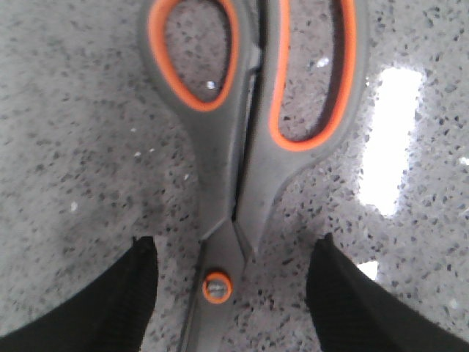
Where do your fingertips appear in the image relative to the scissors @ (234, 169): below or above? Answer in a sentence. The fingertips appear below the scissors @ (234, 169) in the image.
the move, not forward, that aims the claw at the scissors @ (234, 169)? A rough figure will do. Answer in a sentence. Move 0 inches to the right and 1 inch up.
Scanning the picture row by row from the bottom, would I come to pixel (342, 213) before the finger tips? No.
